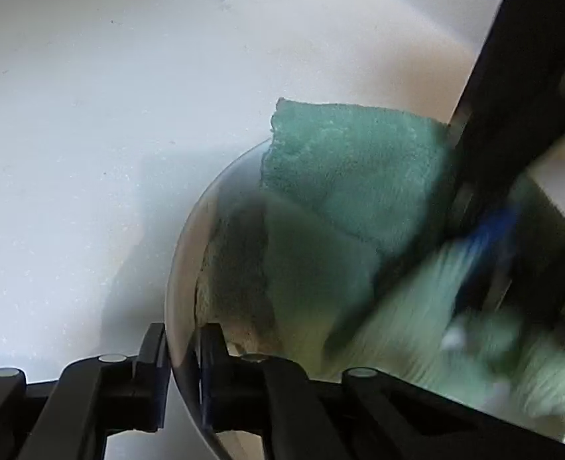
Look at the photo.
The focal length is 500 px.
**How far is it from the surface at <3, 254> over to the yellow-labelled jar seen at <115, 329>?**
yellow-labelled jar not found

